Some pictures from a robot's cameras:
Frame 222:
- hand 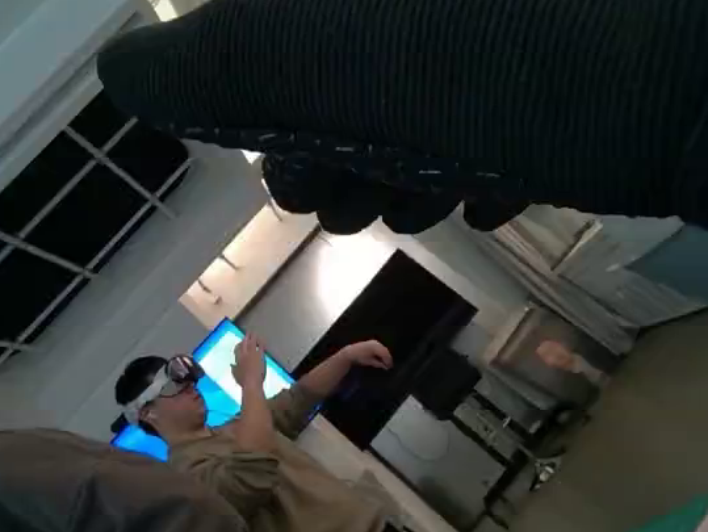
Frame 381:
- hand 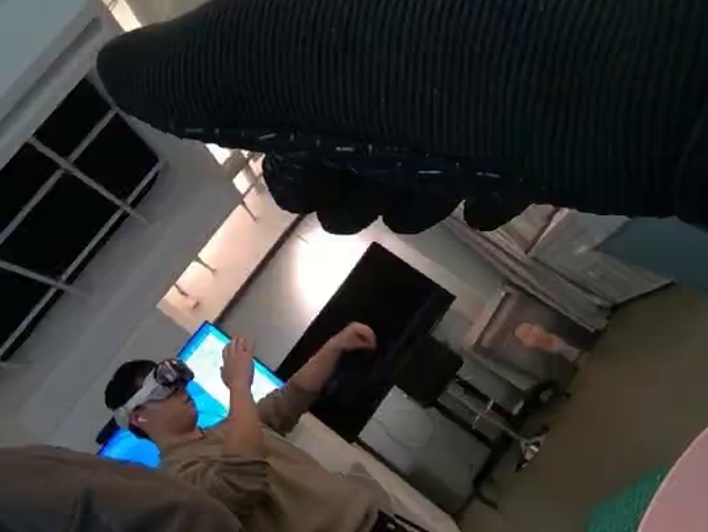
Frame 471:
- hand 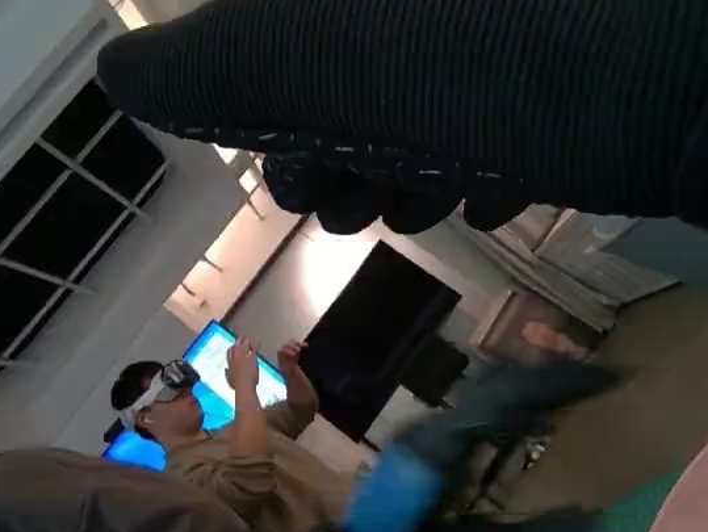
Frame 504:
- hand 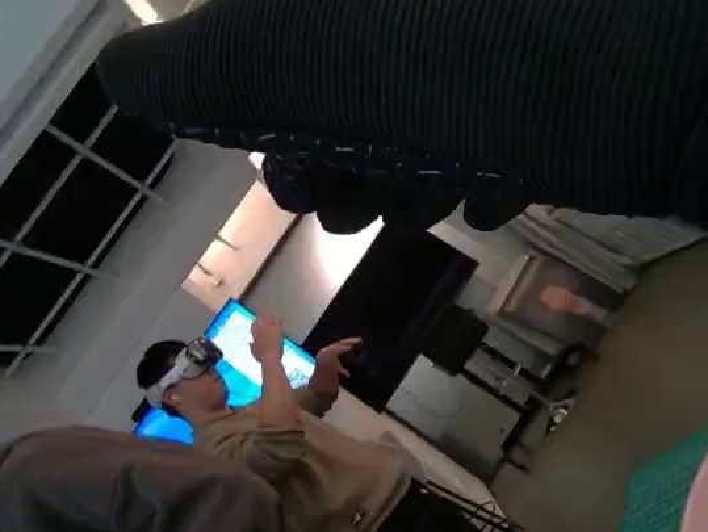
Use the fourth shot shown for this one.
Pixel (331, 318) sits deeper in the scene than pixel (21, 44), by 1.74 metres.
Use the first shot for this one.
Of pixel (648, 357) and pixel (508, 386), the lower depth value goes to pixel (648, 357).
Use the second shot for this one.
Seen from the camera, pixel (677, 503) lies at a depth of 0.29 metres.
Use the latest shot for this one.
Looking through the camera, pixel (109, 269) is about 3.35 metres away.
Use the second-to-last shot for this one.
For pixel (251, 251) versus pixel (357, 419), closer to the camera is pixel (357, 419).
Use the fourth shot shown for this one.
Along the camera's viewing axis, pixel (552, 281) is 3.48 metres out.
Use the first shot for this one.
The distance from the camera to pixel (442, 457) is 3.42 metres.
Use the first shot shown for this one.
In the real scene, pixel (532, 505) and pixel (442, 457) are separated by 0.66 metres, point to point.
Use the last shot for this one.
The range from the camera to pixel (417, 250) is 3.55 metres.
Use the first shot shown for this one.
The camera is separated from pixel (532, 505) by 2.93 metres.
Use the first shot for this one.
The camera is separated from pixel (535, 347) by 3.45 metres.
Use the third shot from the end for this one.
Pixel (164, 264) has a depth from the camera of 3.33 metres.
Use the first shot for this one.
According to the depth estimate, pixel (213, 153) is 3.48 metres from the camera.
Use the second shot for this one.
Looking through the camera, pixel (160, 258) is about 3.34 metres away.
